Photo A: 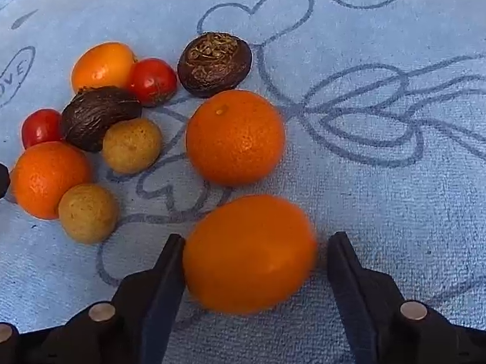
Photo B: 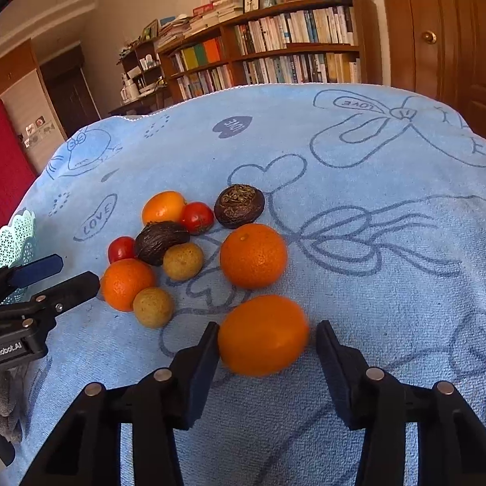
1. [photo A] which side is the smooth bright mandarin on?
left
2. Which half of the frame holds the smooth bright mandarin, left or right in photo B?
left
